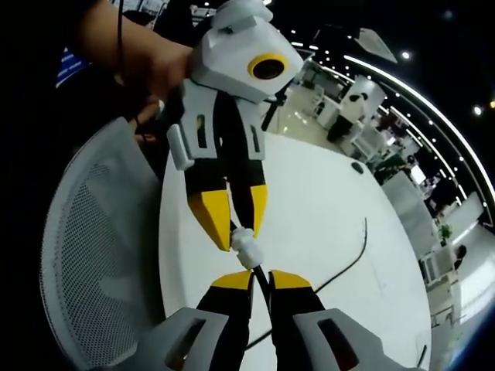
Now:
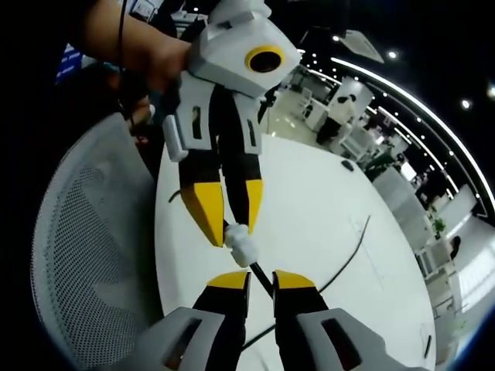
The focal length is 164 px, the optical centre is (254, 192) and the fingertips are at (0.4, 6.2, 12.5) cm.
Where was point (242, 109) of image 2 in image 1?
[245, 115]
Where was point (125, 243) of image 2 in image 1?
[130, 241]
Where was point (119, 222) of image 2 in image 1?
[124, 222]
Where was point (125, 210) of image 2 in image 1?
[130, 209]
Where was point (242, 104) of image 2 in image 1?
[245, 110]
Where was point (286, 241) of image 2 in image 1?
[290, 244]
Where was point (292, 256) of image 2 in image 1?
[296, 259]
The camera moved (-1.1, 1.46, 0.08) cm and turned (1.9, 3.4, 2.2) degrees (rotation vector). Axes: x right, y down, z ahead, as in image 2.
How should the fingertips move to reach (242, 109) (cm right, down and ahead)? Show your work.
Same point in image 1: (245, 115)
Lens distortion: too large to triangulate
Estimated depth ≈ 13.6 cm
Right of the camera ≈ -1.1 cm
Down from the camera ≈ -7.6 cm
Offset = (right, down, depth) − fingertips = (-1.1, -7.6, 13.6) − (0.4, 6.2, 12.5) = (-1.5, -13.8, 1.1) cm
Would the fingertips close on that exact spot? no
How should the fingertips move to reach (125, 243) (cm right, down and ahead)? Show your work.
Same point in image 1: (130, 241)
Lens distortion: large, but it has little effect on this depth
With the camera's turn undone = (130, 241) rotated by (-1.9, -3.4, -2.2) degrees = (115, 255)
Disparity in y = 255 − 243 = 12 px
Pixels from centre = 255 − 192 = 63 px
Depth = (focal length × move down − pixels from centre × move ahead) ÷ disparity = (164 × 1.46 − 63 × 0.08) ÷ 12 = (239.44 − 5.04) ÷ 12 = 234.4 ÷ 12 = 19.5 cm
Right of the camera ≈ -21.0 cm
Down from the camera ≈ 8.4 cm
Offset = (right, down, depth) − fingertips = (-21.0, 8.4, 19.5) − (0.4, 6.2, 12.5) = (-21.4, 2.2, 7.0) cm
Would the fingertips close on that exact spot? no
